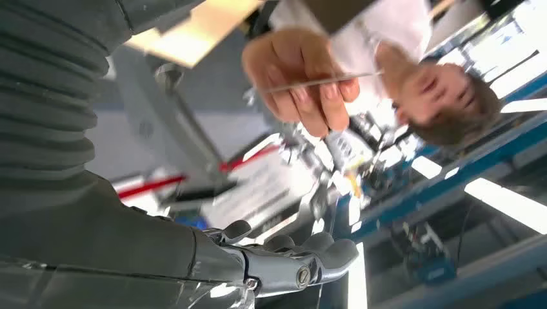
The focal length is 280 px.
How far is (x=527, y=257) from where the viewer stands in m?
1.740

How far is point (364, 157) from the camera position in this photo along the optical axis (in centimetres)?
196.8

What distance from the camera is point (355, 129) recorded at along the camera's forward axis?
197.2 cm

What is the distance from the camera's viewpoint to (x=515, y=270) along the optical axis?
1.775 meters

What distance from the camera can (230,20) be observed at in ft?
2.076

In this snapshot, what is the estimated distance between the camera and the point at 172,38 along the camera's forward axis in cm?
56.9

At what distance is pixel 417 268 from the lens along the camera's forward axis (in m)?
1.927

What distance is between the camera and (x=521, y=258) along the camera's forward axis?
68.89 inches
